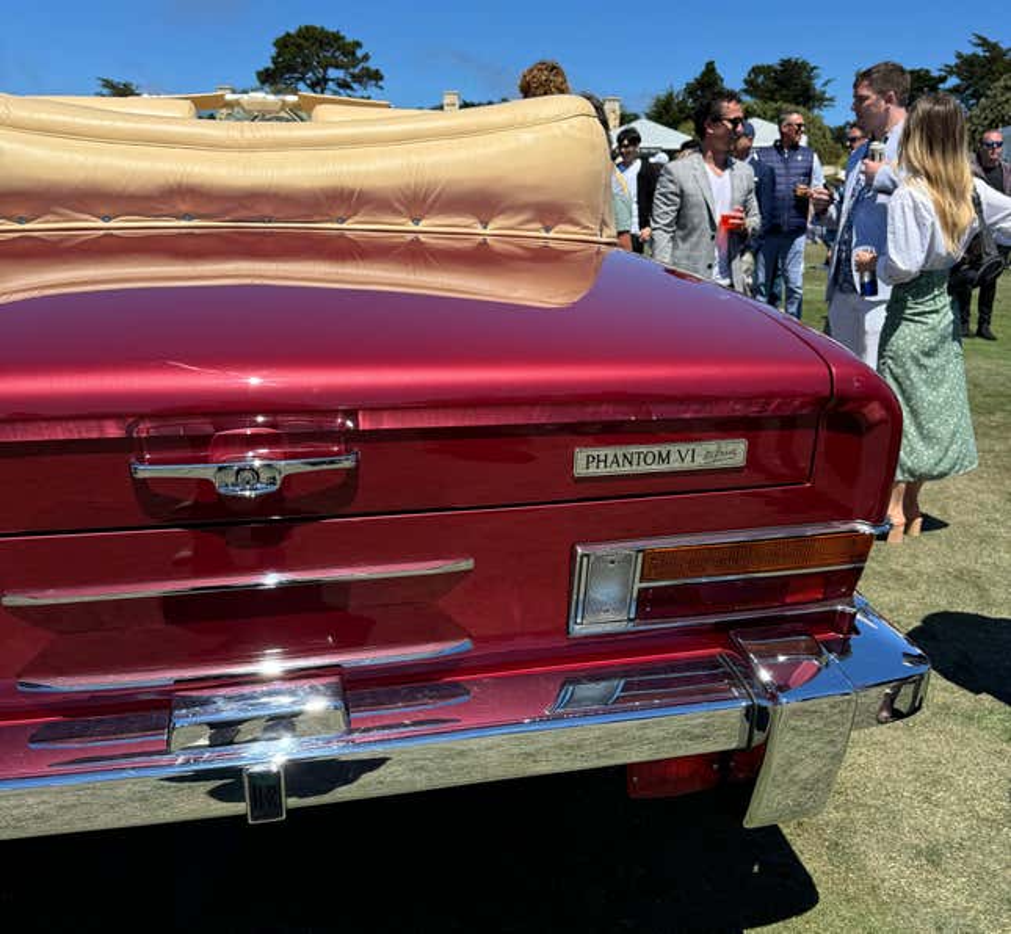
- Compare the chrome trim strip near column 256, row 669 with the chrome trunk handle near column 243, row 472 and say which is bigger. Tell me briefly.
- The chrome trim strip is the larger one.
- Need the chrome taillight housing near column 713, row 575's length. Tell me briefly.
- 0.39 m, roughly.
- How long would the amber turn signal lens near column 756, row 555 be if I held it up to a ruler? Tell me briefly.
- Probably 0.30 m.
